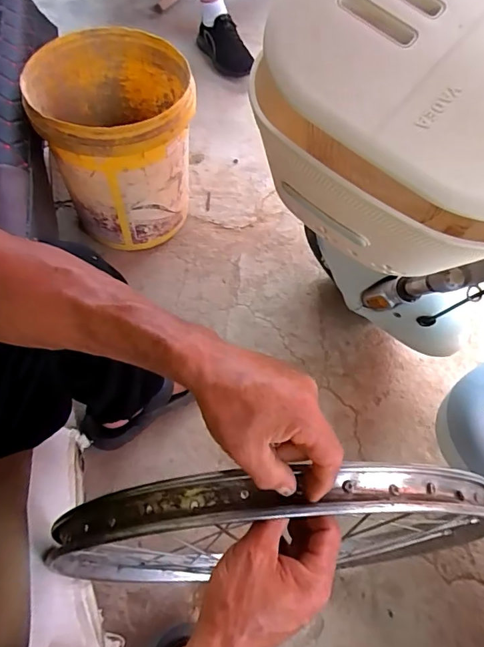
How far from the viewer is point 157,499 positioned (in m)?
0.393

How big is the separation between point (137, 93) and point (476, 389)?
90.2 centimetres

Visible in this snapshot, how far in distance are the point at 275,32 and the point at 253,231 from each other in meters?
0.777

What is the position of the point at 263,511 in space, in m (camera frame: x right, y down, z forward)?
(0.016, 0.141, 0.356)

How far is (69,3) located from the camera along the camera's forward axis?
1535 millimetres

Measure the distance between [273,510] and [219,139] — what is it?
1.130 m

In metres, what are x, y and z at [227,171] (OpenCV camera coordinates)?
(-0.038, -0.407, 1.209)

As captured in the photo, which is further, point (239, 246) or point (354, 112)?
point (239, 246)

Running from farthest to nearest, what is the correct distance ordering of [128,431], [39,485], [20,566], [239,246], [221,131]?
1. [221,131]
2. [239,246]
3. [128,431]
4. [39,485]
5. [20,566]

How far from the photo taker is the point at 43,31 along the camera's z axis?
0.977 metres

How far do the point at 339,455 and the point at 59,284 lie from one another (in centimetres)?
25.2

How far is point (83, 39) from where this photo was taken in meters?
0.882

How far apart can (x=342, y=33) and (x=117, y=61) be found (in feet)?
2.487

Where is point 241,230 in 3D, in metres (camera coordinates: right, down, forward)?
(-0.002, -0.234, 1.135)

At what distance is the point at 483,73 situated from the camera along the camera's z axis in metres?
0.346

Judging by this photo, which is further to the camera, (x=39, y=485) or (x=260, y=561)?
(x=39, y=485)

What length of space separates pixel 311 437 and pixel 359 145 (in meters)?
0.219

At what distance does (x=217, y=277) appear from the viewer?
1.062 metres

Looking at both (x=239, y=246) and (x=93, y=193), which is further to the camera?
(x=239, y=246)

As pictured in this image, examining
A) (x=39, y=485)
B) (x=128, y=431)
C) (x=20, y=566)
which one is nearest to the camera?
(x=20, y=566)

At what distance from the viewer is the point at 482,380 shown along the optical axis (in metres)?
0.658

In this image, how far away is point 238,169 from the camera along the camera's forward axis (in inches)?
47.80

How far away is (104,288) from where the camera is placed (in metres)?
0.379
